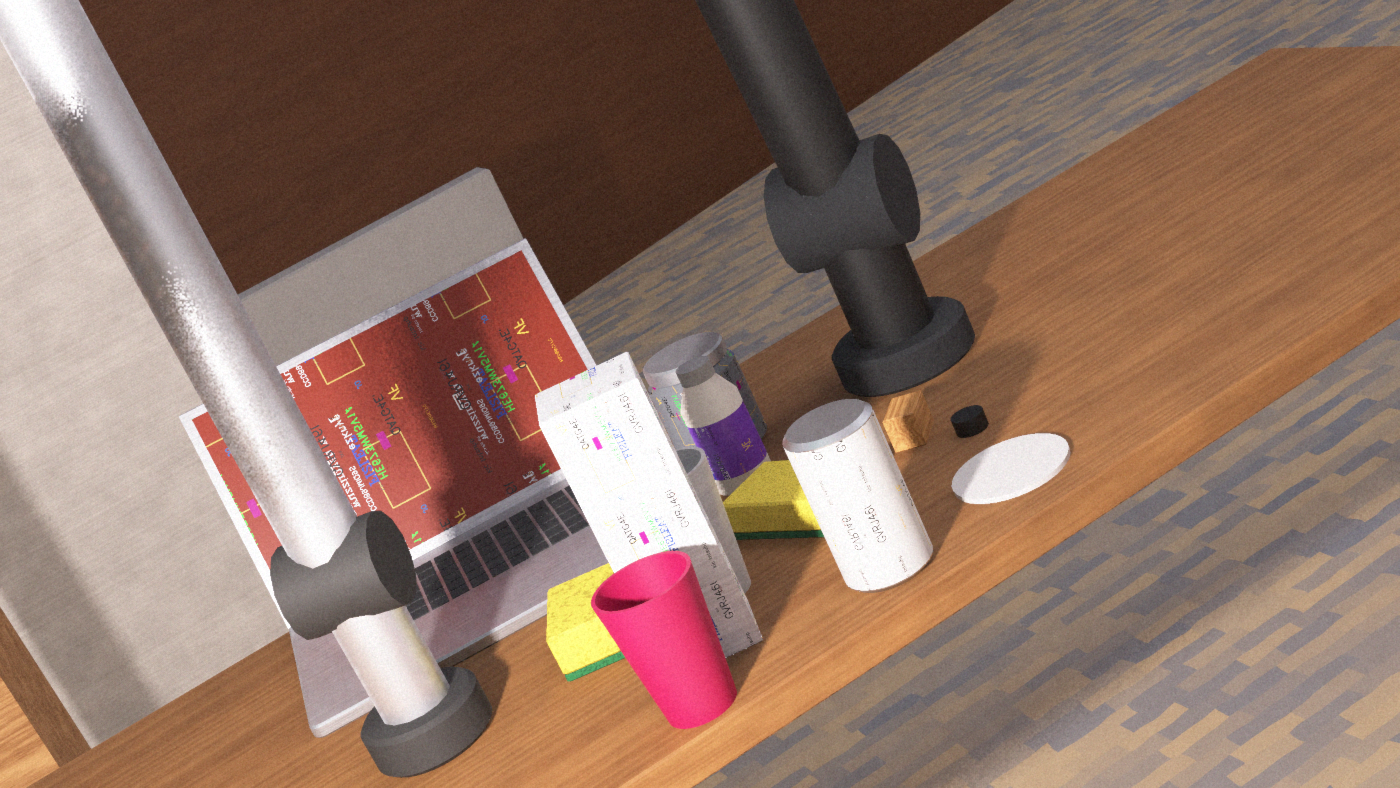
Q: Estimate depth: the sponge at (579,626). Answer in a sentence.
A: From where the picture was taken, the sponge at (579,626) is about 134 cm away.
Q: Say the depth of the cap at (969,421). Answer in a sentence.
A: The cap at (969,421) has a depth from the camera of 143 cm.
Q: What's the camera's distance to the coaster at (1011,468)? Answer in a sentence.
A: The distance from the camera to the coaster at (1011,468) is 135 cm.
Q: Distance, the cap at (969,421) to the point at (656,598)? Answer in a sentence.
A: Taking depth into account, the cap at (969,421) and the point at (656,598) are 37 cm apart.
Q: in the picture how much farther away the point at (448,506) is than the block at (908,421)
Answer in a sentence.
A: The extra depth of the point at (448,506) over the block at (908,421) is 24 cm.
